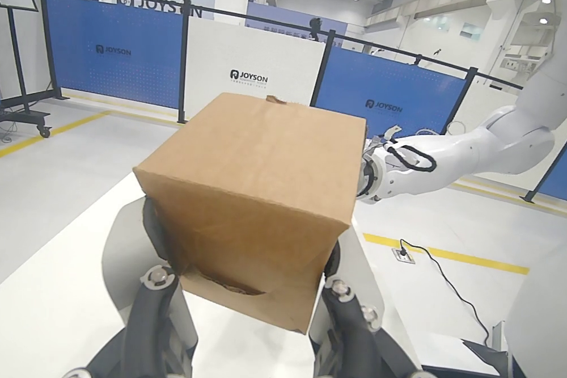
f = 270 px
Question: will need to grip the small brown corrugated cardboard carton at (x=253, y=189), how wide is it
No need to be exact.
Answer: 0.07 m

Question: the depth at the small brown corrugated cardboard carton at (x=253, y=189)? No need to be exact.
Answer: 0.09 m

